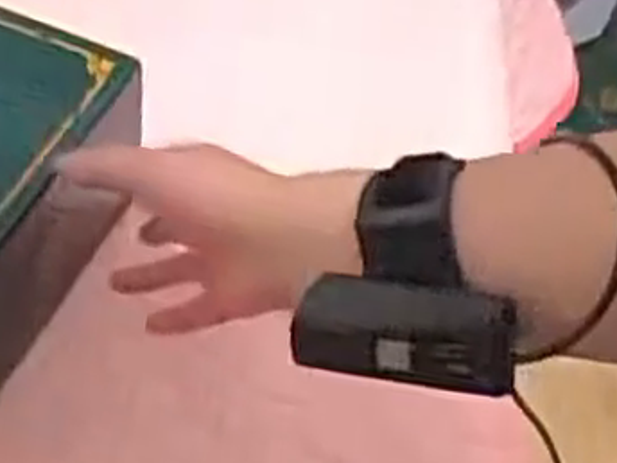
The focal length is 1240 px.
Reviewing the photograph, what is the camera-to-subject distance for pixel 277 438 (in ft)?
2.002

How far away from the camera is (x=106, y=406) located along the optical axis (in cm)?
60.0

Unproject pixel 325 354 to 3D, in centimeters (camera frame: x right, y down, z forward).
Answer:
(0.5, 4.1, 41.8)

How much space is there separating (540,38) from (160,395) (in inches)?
22.04

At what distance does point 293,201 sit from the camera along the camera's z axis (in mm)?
475

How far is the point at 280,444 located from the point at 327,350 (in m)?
0.203

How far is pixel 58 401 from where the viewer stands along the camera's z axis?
0.604 m

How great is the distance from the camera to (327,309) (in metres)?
0.414

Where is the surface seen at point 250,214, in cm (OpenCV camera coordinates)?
(-2.3, -0.7, 48.1)

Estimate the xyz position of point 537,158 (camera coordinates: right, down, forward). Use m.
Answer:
(0.079, -0.025, 0.437)

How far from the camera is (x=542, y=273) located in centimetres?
42.4

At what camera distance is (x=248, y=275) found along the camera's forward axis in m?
0.490

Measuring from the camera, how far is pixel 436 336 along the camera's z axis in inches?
16.07

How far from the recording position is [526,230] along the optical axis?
43.3cm

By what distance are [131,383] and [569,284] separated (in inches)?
10.45
